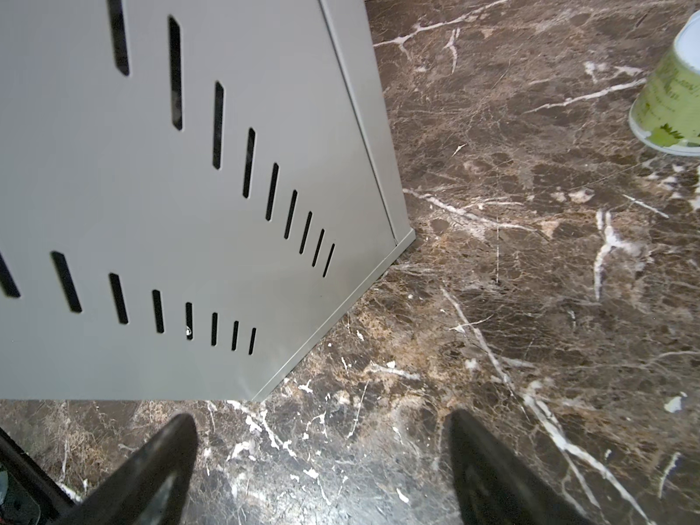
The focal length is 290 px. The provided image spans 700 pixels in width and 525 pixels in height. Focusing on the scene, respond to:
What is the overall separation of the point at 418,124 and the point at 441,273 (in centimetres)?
16.9

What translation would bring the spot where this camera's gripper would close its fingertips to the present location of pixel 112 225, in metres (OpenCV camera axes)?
(-0.075, -0.062, 0.003)

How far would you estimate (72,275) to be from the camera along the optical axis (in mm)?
97

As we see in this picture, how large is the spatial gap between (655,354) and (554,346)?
5.4cm

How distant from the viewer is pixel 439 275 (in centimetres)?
27.2

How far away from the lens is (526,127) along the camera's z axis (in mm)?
302

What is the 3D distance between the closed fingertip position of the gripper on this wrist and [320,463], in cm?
18.4

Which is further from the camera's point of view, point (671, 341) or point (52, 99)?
point (671, 341)

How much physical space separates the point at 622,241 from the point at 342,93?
0.799 ft

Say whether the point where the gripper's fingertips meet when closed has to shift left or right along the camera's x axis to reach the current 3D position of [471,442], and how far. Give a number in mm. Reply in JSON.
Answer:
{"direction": "right", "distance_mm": 43}

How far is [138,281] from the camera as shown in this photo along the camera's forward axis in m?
0.117

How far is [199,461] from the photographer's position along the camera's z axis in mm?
271

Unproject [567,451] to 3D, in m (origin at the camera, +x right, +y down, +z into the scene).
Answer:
(0.140, 0.116, 0.209)

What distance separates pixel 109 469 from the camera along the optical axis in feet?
0.972

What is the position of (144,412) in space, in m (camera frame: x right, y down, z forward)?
(-0.231, 0.157, 0.309)

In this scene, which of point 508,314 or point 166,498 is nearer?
point 166,498

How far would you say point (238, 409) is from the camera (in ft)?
0.916

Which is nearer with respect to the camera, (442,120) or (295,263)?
(295,263)

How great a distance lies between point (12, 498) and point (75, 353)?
0.395 meters

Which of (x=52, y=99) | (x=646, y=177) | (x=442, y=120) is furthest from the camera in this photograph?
(x=442, y=120)

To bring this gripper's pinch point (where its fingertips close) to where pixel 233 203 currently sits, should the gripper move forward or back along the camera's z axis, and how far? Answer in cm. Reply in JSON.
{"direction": "forward", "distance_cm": 3.3}

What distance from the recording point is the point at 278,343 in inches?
9.08

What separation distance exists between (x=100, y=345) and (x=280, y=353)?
0.453 ft

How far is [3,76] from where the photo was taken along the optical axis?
62mm

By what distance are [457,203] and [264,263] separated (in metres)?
0.204

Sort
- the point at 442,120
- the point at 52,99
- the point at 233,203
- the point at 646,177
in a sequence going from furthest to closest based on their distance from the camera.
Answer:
1. the point at 442,120
2. the point at 646,177
3. the point at 233,203
4. the point at 52,99

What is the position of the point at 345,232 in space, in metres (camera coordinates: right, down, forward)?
(-0.004, -0.019, 0.203)
